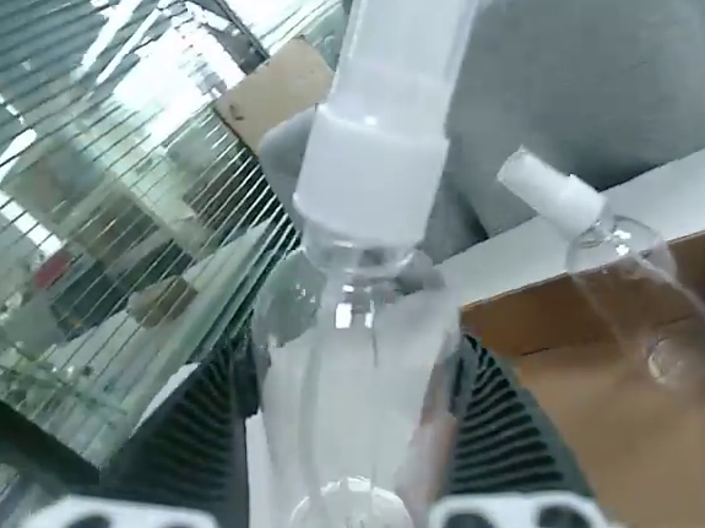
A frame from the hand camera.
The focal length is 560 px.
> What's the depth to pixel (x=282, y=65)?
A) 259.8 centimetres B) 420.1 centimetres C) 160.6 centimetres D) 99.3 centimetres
D)
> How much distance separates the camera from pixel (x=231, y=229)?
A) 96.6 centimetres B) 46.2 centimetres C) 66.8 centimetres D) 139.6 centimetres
A)
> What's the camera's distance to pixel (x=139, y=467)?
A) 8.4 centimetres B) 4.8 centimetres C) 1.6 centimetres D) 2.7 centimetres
A)
